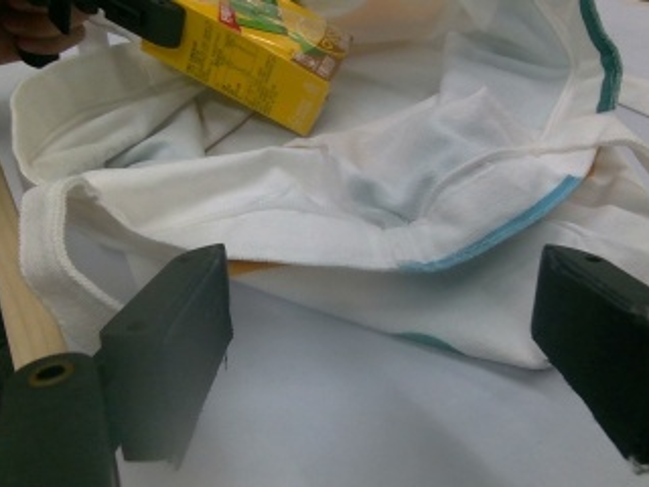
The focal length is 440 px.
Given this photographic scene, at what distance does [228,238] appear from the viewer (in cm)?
15.7

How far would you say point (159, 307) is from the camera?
0.244ft

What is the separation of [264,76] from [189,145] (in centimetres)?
5.7

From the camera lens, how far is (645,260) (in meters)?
0.16

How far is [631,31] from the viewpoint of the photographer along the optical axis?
33.6cm

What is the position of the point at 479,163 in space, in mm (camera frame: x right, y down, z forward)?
(58, -30, 163)

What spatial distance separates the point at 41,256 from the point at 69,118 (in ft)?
0.47

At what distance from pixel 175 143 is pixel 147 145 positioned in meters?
0.02

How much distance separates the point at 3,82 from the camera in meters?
0.39

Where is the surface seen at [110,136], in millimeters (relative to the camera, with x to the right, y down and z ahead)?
(-118, -59, 247)

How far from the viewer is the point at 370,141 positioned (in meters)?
0.19

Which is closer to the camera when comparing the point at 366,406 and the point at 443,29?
the point at 366,406

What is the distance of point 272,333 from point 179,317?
10.5cm

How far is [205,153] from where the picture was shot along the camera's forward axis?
0.27 metres

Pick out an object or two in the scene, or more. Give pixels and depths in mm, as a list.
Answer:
- bag (400, 214): 166 mm
- carton (252, 61): 242 mm

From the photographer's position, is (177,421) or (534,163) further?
(534,163)

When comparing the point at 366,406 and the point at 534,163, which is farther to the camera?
the point at 534,163

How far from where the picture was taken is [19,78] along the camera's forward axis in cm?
38.7
